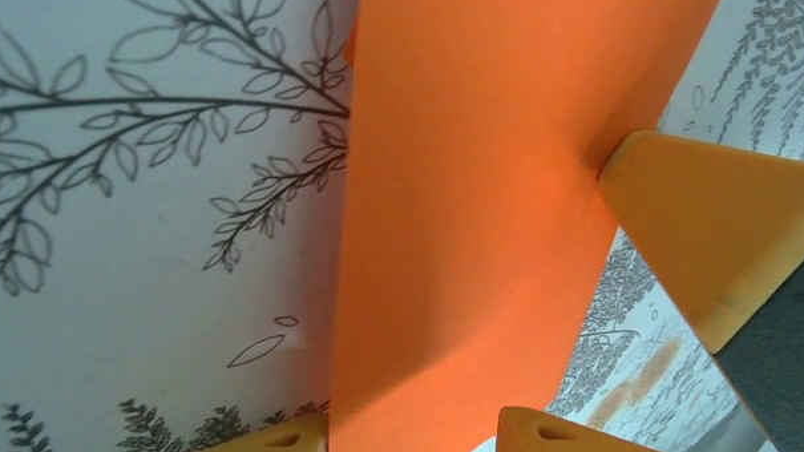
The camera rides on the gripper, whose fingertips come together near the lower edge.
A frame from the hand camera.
If the gripper moves 7.3 mm in the direction it points, is it still short of the thin bright orange paper near (521, 44), or not? True or false? true
what in-plane offset gets the end effector aligned with the thin bright orange paper near (521, 44) in the wrist cam view
No need to be exact. Shift 16 mm right and 64 mm up.
